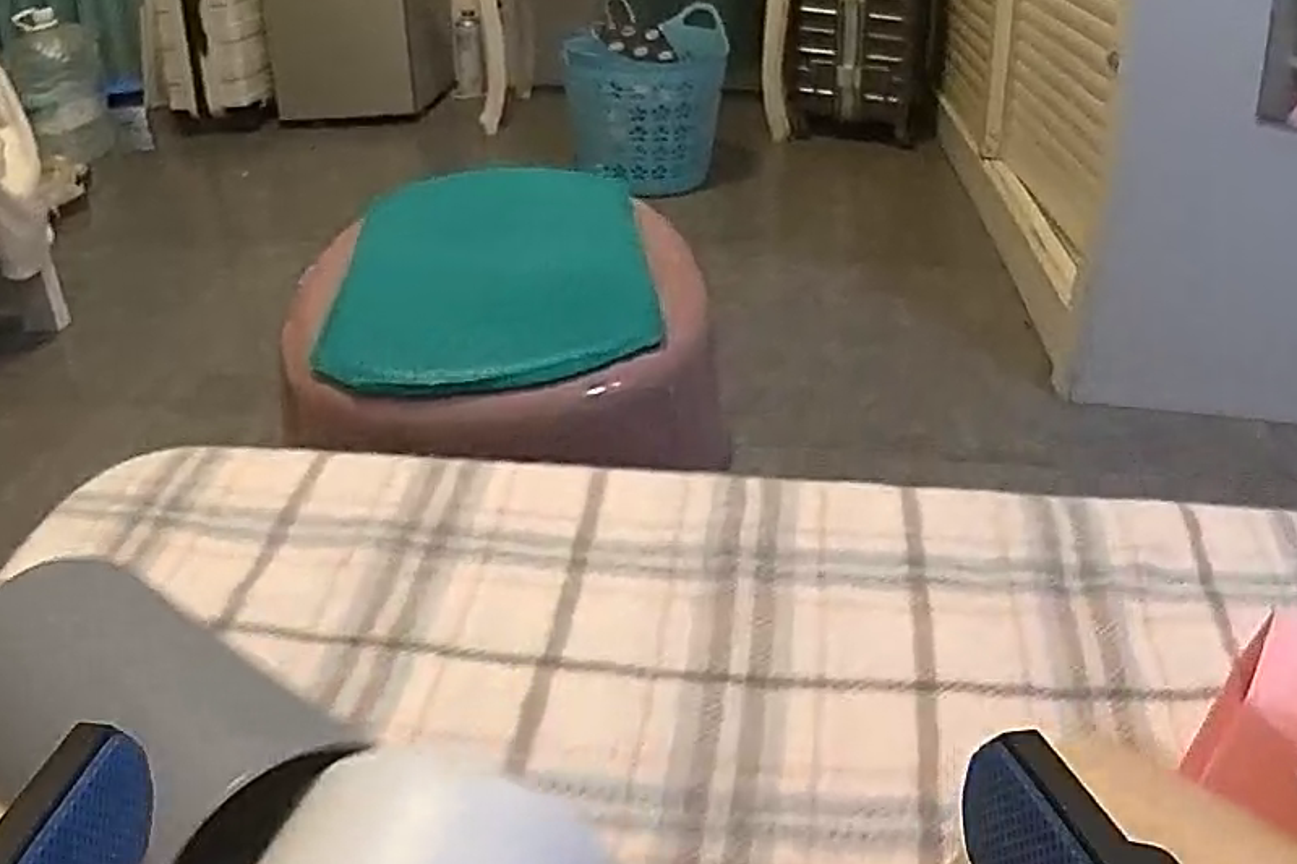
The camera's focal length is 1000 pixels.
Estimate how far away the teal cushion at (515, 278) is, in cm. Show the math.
True size ~ 18.2 cm
Opposite edges: (339, 290), (648, 270)
Size in the image = sqrt((648 - 339)**2 + (290 - 270)**2) = 310 px
Distance = focal length * true size / size in the image = 1000 * 18.2 / 310 = 58.7 cm
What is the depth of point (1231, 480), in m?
1.11
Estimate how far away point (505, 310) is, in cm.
54.2
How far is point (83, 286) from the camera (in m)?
1.78
